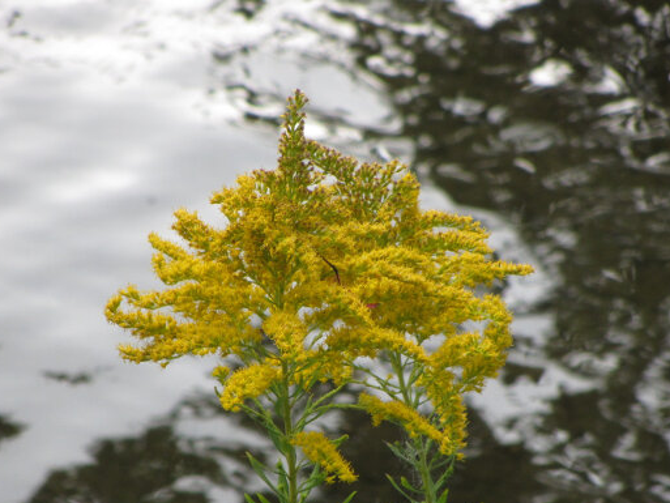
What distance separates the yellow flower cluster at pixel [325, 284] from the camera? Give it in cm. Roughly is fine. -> 51 cm
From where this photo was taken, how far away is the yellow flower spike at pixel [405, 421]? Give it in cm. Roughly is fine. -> 53 cm
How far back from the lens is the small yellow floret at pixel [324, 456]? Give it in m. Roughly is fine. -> 0.51 m
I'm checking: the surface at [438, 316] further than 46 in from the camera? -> Nope
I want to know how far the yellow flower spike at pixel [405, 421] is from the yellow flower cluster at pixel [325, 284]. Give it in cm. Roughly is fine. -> 8 cm
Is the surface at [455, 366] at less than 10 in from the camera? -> Nope
